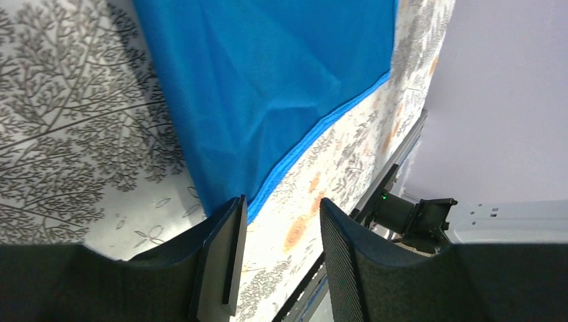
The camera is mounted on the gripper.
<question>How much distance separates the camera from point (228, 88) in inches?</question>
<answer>about 5.2 in</answer>
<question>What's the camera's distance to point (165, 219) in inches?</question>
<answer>about 5.3 in</answer>
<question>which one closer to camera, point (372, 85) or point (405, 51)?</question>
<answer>point (372, 85)</answer>
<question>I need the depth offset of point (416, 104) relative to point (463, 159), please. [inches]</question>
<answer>about -6.5 in</answer>
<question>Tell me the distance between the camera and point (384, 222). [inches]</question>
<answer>about 20.6 in</answer>
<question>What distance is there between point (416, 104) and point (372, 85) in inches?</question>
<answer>about 13.0 in</answer>
